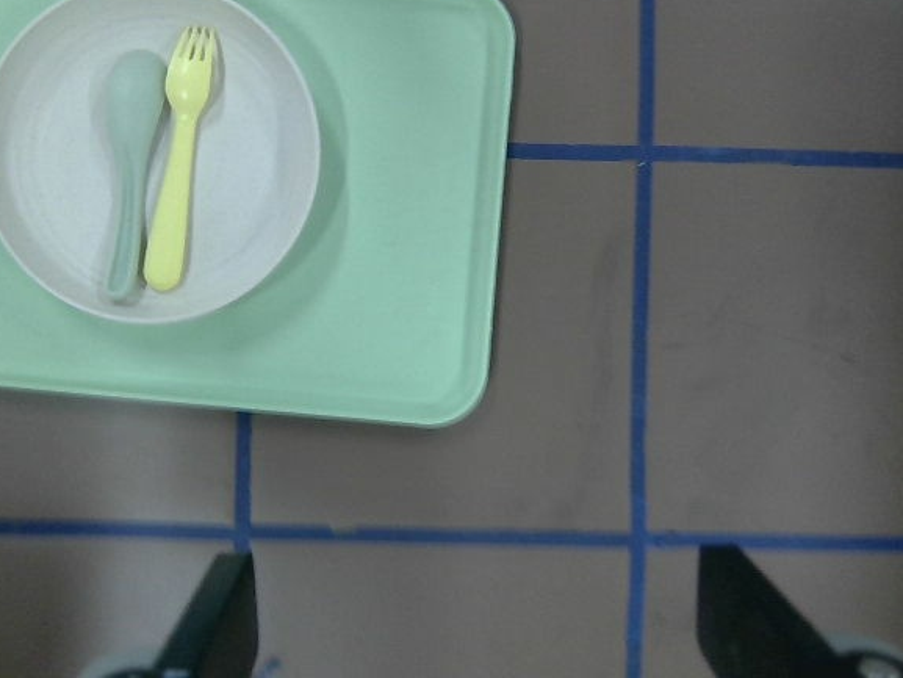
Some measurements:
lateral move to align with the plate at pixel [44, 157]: left 24 centimetres
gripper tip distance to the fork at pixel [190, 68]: 37 centimetres
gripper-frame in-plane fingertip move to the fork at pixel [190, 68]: left 15 centimetres / up 17 centimetres
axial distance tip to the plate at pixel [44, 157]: 29 centimetres
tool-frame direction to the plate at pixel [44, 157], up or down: up
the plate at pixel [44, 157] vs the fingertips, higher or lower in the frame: higher
